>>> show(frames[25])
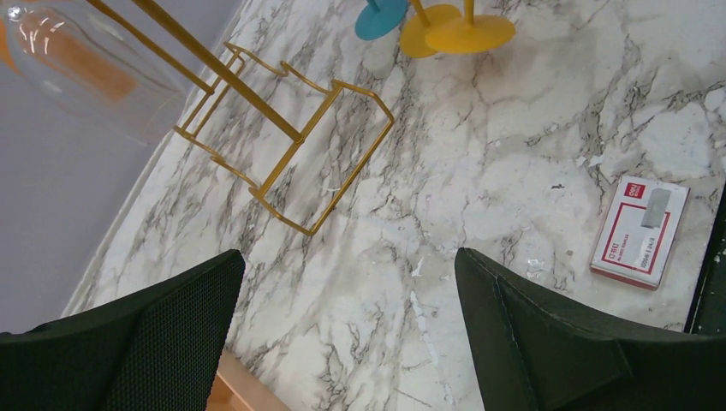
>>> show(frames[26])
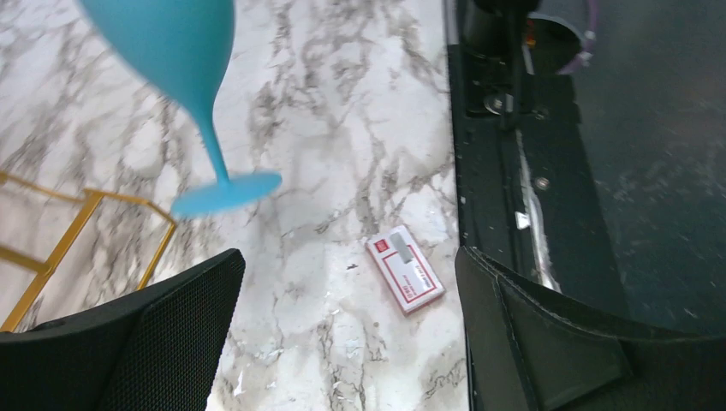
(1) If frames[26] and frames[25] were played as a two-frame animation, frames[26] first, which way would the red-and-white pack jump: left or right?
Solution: right
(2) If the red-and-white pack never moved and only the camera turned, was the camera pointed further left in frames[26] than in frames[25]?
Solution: no
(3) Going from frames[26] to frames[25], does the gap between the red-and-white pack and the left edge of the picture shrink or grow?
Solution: grow
